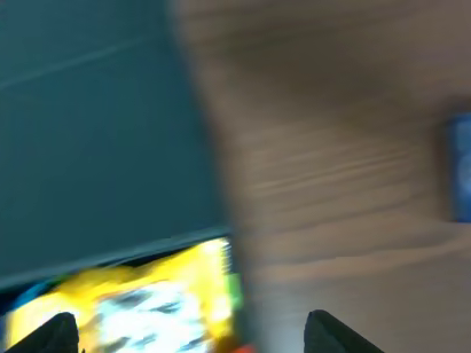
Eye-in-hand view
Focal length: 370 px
> can u tell if the box at pixel (83, 190) is left or right of gripper
left
> What is the depth value of the box at pixel (83, 190)? Use m. Leave out the unit.
0.25
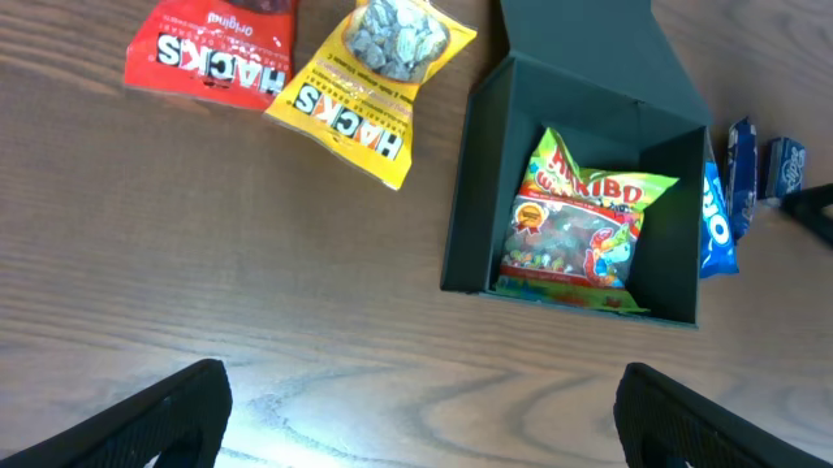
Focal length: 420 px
> can u tell if the box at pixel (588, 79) is left or right of gripper
right
> What is the depth value of the box? Use m. Leave out the unit.
0.33
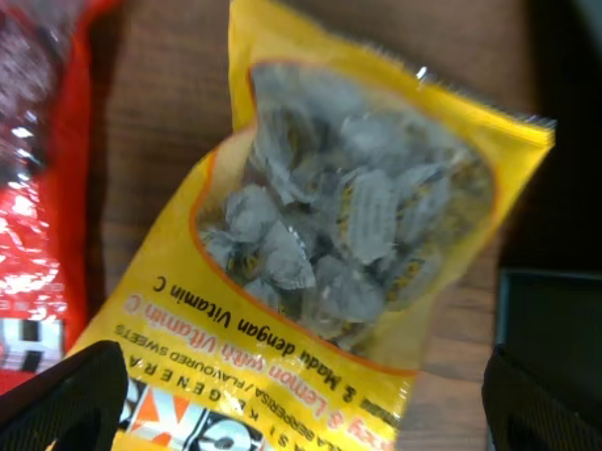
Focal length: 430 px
> can u tell if the packet at pixel (339, 210) is left or right of gripper
right
> What is the depth value of the packet at pixel (339, 210)? Use m. Leave out the unit.
0.12
